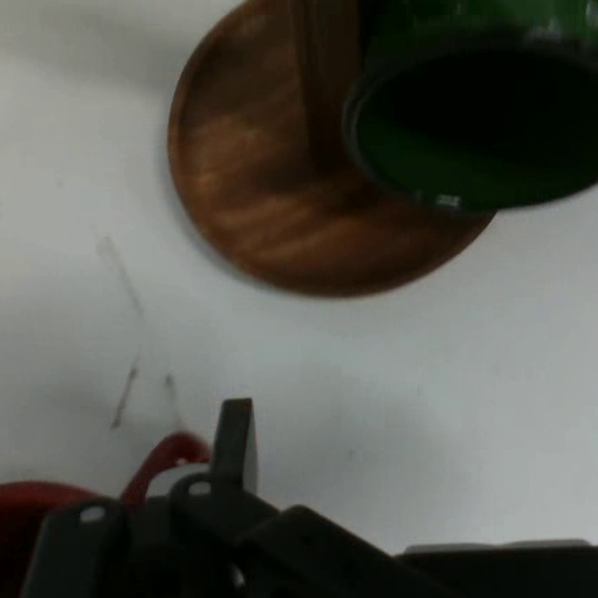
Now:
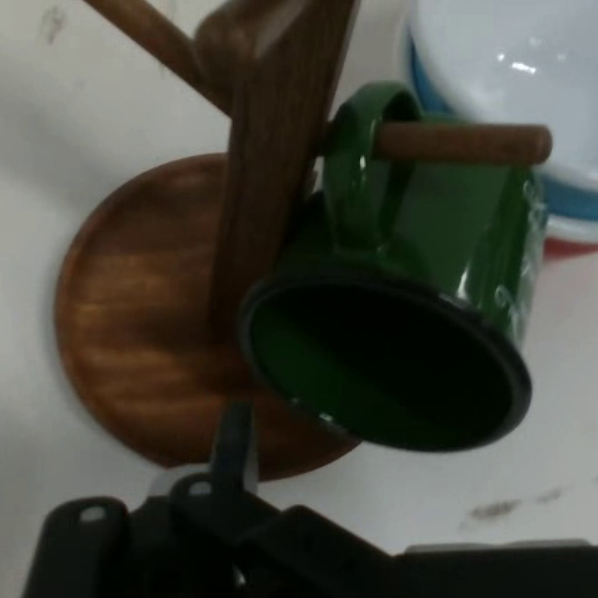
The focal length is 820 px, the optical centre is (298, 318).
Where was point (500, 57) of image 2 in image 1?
out of view
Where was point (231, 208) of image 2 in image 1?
[303, 27]
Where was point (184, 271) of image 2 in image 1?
[277, 114]
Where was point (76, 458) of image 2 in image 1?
[241, 312]
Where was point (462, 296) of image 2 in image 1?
[554, 26]
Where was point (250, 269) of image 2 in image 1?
[339, 84]
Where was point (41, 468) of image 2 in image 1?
[215, 329]
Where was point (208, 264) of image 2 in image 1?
[297, 99]
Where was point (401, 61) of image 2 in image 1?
out of view
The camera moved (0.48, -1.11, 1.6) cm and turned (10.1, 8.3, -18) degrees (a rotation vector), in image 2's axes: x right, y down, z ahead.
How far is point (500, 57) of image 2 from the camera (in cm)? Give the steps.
Same point in image 1: out of view, so can't triangulate
Estimated depth ≈ 36.7 cm
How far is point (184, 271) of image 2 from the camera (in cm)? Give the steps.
Same point in image 1: (277, 114)
Lens distortion: small
Corrected for the turn = (277, 114) rotated by (-10.1, -8.3, 18) degrees = (202, 244)
Shift in y = 244 − 271 = -27 px
Pixels from centre = 244 − 318 = -74 px
Depth = (focal length × move down − pixels from centre × move ahead) / shift = (820 × (-1.11) − (-74) × 1.6) / (-27) = (-910.2 − (-118.4)) / (-27) = -791.8 / (-27) = 29.3 cm
